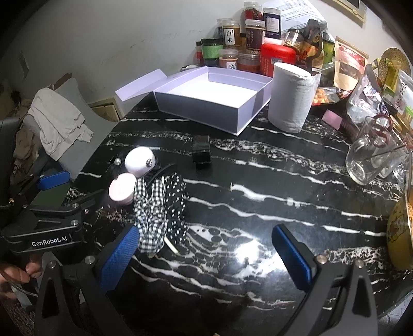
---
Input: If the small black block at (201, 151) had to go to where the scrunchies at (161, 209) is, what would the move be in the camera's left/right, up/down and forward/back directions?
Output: left 0.044 m, down 0.077 m and back 0.057 m
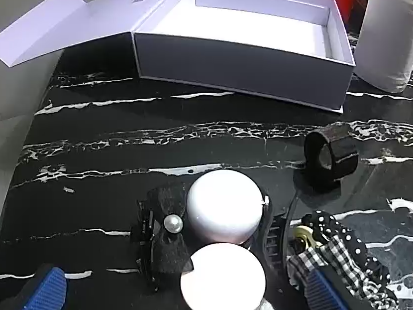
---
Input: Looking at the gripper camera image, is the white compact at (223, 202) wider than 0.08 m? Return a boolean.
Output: false
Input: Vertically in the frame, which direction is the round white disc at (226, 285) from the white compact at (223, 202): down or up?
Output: down
